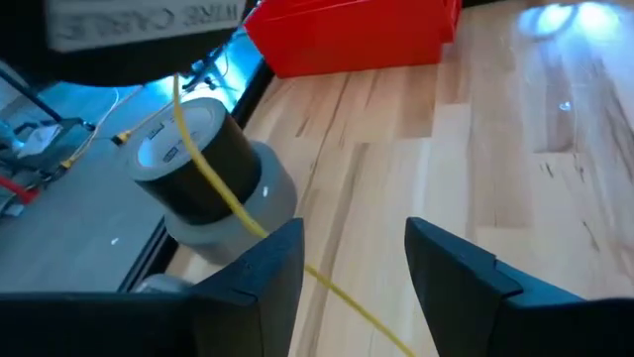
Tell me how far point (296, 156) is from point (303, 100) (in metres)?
0.118

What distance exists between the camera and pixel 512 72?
381mm

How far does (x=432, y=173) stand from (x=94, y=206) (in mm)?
2294

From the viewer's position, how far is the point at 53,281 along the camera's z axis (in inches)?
65.96

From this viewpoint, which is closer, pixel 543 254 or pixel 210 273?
pixel 543 254

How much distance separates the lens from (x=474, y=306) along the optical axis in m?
0.065

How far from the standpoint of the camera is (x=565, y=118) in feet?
1.034

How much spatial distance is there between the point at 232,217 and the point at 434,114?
257mm

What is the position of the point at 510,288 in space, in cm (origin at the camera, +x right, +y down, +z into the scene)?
(3.6, 2.0, 6.0)

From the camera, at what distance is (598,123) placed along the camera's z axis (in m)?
0.300

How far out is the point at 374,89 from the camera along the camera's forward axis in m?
0.447

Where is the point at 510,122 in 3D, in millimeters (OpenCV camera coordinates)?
(200, -62, 334)

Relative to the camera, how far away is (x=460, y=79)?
40.4 cm

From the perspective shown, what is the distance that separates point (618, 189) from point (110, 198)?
2.358 metres

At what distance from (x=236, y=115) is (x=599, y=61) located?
0.458m

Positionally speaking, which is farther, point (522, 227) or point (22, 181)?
point (22, 181)

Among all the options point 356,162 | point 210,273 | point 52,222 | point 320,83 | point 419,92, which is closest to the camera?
point 210,273

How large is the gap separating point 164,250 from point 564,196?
39.8 centimetres

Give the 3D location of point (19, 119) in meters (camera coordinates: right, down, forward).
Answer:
(-2.883, -0.598, 3.047)

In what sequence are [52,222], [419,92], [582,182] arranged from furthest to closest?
[52,222]
[419,92]
[582,182]

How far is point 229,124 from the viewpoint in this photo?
11.50 inches

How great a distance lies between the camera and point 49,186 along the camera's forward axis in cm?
239.0

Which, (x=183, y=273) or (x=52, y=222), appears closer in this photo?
(x=183, y=273)
